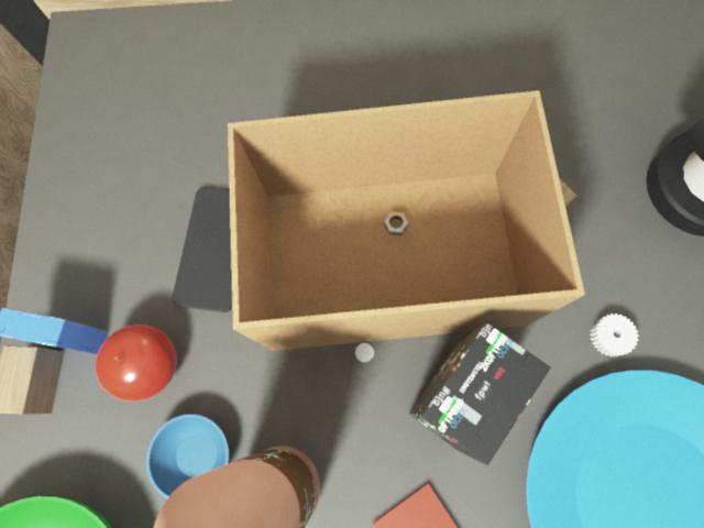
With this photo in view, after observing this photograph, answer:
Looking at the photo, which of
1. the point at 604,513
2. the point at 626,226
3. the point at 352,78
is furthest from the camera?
the point at 352,78

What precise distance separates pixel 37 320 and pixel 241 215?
0.809 ft

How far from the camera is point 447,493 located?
54.8cm

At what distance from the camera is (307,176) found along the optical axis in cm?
60.4

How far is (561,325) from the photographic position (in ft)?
1.941

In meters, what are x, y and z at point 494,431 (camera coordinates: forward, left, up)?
(0.410, -0.115, -0.135)

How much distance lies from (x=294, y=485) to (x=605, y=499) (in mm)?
342

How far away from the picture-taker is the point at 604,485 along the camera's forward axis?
1.770ft

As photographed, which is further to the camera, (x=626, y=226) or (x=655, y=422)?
(x=626, y=226)

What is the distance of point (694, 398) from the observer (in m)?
0.546

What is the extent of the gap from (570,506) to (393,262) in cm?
32.4

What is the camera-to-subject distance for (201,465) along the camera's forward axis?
22.16 inches

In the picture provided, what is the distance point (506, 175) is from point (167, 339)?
43.2cm

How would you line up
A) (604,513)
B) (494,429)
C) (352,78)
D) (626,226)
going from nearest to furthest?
(494,429), (604,513), (626,226), (352,78)

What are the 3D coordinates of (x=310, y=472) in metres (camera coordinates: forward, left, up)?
(0.519, 0.042, -0.213)

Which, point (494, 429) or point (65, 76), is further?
point (65, 76)

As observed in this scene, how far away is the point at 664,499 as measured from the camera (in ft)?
1.750

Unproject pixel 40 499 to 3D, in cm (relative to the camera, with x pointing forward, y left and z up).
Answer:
(51.0, 31.3, -23.7)

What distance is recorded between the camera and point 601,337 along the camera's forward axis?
56.8 cm

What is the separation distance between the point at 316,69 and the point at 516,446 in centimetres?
54.1

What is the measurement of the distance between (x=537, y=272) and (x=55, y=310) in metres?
0.566

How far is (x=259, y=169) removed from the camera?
0.576 metres
